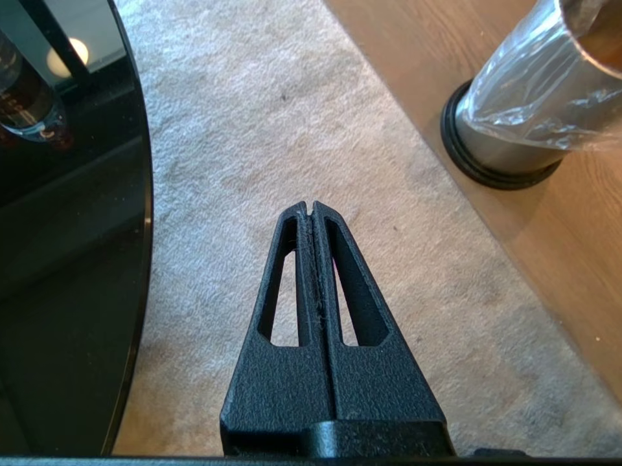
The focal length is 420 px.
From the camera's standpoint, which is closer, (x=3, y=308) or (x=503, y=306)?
(x=3, y=308)

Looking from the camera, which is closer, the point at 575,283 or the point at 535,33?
the point at 535,33

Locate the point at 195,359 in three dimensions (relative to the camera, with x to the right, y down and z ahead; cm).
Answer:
(-18.7, 20.3, 65.8)

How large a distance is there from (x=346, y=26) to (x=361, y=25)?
3.0 centimetres

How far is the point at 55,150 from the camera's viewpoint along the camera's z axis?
0.276 m

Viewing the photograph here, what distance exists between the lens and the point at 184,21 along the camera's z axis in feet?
2.679

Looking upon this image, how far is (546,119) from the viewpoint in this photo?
565 millimetres

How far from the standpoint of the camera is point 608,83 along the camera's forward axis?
514 mm

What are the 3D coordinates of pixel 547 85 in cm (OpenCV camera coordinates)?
(28.8, -18.1, 54.7)

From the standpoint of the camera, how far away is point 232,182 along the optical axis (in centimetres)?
74.2

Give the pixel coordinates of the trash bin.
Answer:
(512,123)

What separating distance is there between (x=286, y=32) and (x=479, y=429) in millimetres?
788

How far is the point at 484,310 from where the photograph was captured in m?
0.735

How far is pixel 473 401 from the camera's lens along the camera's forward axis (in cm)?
69.4

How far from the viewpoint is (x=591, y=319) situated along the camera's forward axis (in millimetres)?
756

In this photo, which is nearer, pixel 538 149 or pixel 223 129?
pixel 538 149

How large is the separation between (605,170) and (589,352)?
33.9 cm

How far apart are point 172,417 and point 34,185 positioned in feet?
1.589
